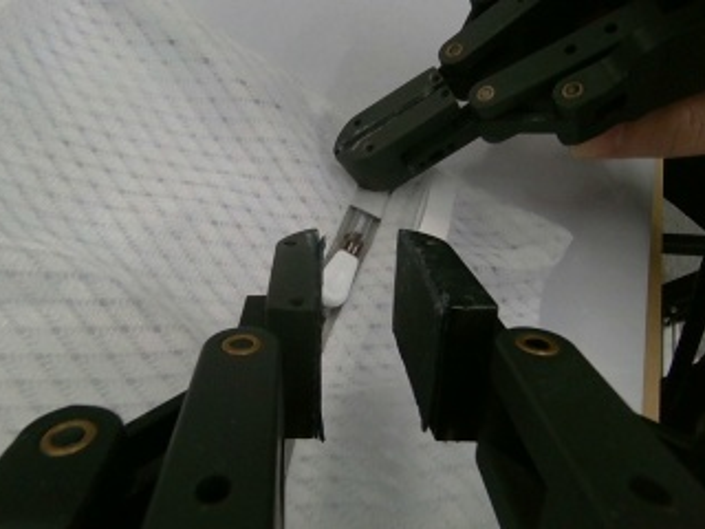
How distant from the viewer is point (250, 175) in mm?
154

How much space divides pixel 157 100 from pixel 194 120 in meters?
0.014

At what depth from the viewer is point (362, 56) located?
20.2 cm

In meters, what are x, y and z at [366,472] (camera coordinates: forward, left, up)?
(0.130, -0.004, -0.056)

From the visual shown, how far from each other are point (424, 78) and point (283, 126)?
0.164ft

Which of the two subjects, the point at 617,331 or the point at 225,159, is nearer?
the point at 225,159

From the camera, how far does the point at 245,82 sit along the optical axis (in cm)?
16.9

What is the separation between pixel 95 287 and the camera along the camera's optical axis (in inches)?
4.70

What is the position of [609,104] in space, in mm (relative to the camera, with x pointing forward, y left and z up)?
(135, -69, 43)

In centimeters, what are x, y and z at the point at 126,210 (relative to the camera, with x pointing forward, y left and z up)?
(13.2, 6.5, 1.6)

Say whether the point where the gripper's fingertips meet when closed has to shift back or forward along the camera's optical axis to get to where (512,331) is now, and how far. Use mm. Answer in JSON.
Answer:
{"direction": "back", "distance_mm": 34}

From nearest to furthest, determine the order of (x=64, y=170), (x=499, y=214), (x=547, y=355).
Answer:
(x=547, y=355)
(x=64, y=170)
(x=499, y=214)

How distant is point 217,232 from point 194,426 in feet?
0.304

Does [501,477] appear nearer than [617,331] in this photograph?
Yes

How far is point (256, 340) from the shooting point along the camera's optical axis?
72 millimetres

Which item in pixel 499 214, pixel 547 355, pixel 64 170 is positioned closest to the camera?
pixel 547 355

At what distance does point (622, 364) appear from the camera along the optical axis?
0.631 feet

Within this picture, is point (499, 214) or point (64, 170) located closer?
point (64, 170)

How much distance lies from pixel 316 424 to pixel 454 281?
3.4cm

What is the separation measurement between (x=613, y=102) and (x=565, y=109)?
0.050ft

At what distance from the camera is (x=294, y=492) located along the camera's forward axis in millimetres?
120

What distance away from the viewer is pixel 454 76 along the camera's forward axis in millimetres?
152

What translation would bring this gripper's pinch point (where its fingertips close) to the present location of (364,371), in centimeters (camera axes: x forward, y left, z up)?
(3.0, -0.3, -2.9)

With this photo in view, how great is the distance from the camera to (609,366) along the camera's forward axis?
0.189m

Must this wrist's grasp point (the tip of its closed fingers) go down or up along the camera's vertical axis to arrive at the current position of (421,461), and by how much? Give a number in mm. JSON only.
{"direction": "down", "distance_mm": 54}

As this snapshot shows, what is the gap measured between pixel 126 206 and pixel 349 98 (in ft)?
0.321

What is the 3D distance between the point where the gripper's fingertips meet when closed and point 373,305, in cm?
4.2
